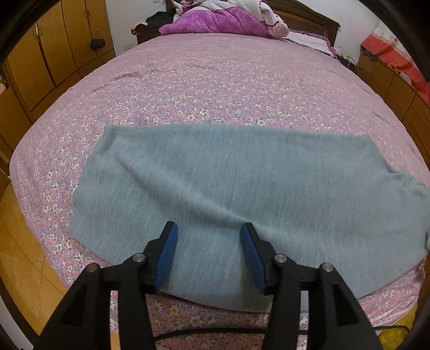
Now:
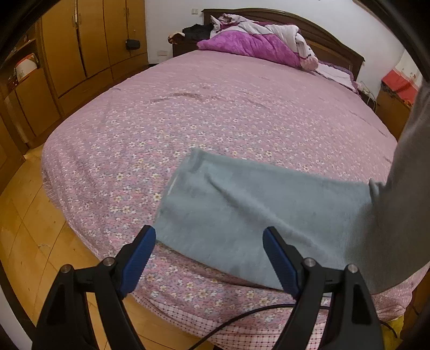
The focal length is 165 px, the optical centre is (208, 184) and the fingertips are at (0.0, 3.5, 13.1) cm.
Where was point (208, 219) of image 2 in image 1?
[114, 207]
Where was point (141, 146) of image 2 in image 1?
[69, 139]
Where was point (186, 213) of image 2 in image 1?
[92, 203]
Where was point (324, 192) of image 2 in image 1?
[290, 150]
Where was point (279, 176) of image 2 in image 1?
[213, 136]
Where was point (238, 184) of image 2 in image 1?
[152, 157]
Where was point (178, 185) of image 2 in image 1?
[88, 171]
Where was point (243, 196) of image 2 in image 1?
[153, 171]
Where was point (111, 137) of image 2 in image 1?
[50, 137]
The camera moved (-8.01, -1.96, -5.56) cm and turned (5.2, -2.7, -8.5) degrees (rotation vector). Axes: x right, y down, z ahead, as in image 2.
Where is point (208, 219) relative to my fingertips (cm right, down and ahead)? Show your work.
Same point in image 1: (114, 207)
Lens distortion: too large to triangulate
Depth by eye: about 18.4 cm
Right of the camera = (x - centre x) * depth / focal length = (208 - 208) * 18.4 / 165 = 0.0 cm
Down from the camera = (y - centre y) * depth / focal length = (219 - 184) * 18.4 / 165 = 3.9 cm
From the fingertips = (right, down, depth) - fingertips = (0.0, 3.9, 18.4) - (0.0, 3.5, 13.1) = (0.0, 0.4, 5.3) cm
Would the fingertips close on that exact spot? no
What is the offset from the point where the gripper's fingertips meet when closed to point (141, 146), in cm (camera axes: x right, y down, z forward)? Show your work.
Same point in image 1: (69, 139)
Lens distortion: too large to triangulate
Depth by eye: about 24.8 cm
Right of the camera: about -10.9 cm
Down from the camera: about -6.1 cm
From the fingertips = (right, down, depth) - fingertips = (-10.9, -6.1, 24.8) - (0.0, 3.5, 13.1) = (-10.9, -9.6, 11.7) cm
Would the fingertips close on that exact spot? no
